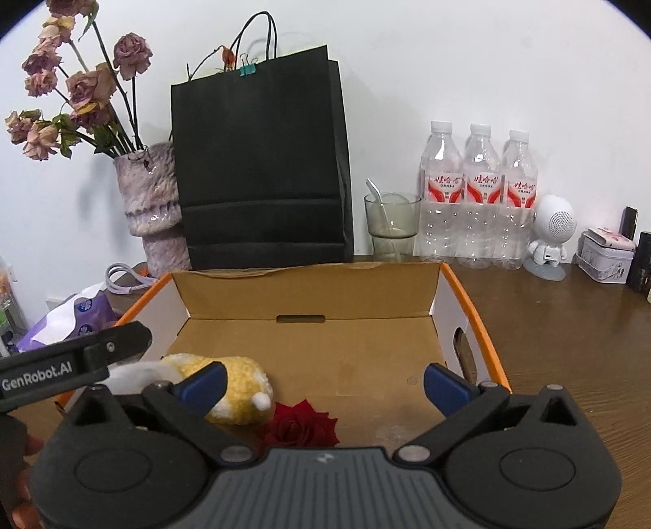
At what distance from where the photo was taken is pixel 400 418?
23.1cm

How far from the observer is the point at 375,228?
1.416 feet

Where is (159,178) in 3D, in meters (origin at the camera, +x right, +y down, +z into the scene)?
(-0.271, -0.187, 0.410)

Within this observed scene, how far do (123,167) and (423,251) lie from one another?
508mm

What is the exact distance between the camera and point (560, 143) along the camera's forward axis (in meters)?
0.346

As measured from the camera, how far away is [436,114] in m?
0.383

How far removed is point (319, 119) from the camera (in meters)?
0.320

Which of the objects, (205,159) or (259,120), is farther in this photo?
(205,159)

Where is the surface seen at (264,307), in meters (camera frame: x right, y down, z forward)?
(-0.074, 0.017, 0.355)

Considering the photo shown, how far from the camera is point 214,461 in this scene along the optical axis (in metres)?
0.053

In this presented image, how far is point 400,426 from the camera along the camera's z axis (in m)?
0.224

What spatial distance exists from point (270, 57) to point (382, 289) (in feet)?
1.332

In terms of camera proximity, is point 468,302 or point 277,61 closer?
point 468,302

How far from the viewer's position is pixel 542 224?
378 millimetres

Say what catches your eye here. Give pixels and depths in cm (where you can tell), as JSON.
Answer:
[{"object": "plush lamb", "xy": [239, 386], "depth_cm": 20.4}, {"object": "open cardboard box", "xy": [309, 293], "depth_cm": 33.9}, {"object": "glass", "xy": [392, 224]}, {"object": "black paper bag", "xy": [261, 171], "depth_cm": 37.5}]

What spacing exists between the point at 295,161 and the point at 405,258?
0.216 metres

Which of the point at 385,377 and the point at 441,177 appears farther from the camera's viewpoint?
the point at 441,177

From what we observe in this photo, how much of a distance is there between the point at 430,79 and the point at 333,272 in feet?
1.111
